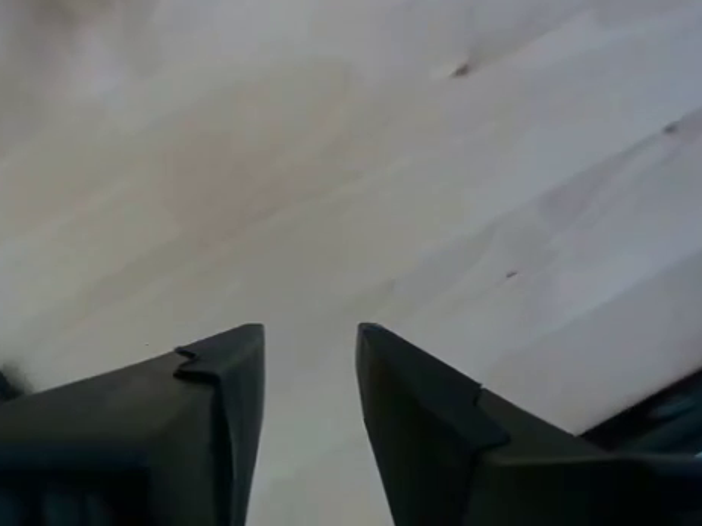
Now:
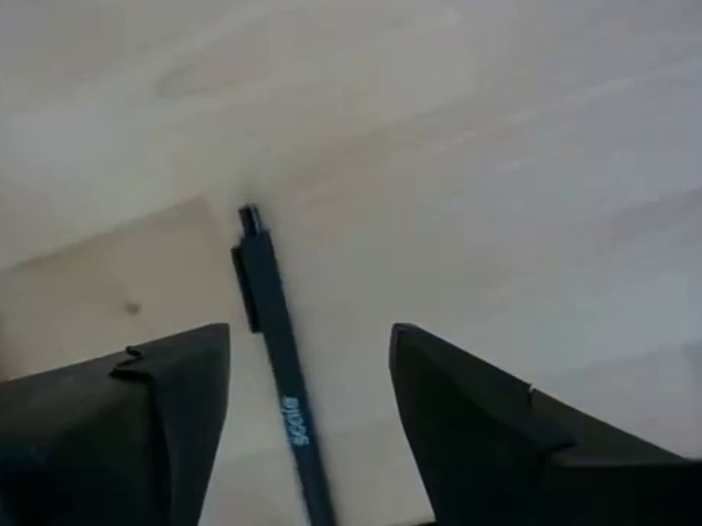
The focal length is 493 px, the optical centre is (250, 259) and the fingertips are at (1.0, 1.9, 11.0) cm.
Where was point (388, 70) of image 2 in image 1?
[99, 224]
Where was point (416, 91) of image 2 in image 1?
[130, 238]
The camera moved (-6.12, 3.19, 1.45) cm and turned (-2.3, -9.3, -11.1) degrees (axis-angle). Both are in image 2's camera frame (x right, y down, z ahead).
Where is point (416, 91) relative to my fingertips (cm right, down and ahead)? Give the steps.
Match in image 1: (130, 238)
Lens distortion: small
Without the rotation = (130, 238) rotated by (2.3, 9.3, 11.1) degrees = (219, 204)
Shift in x = 219 - 416 = -197 px
Pixels from centre = 219 - 250 = -31 px
Depth = (focal length * move right - pixels from centre * move ahead) / shift = (493 * (-6.12) - (-31) * 1.45) / (-197) = (-3017.16 - (-44.95)) / (-197) = -2972.21 / (-197) = 15.1 cm
Right of the camera = (x - centre x) * depth / focal length = (416 - 250) * 15.1 / 493 = 5.1 cm
Down from the camera = (y - centre y) * depth / focal length = (91 - 259) * 15.1 / 493 = -5.1 cm
From the fingertips = (right, down, depth) - fingertips = (5.1, -5.1, 15.1) - (1.0, 1.9, 11.0) = (4.1, -7.0, 4.1) cm
Would the fingertips close on that exact spot? no
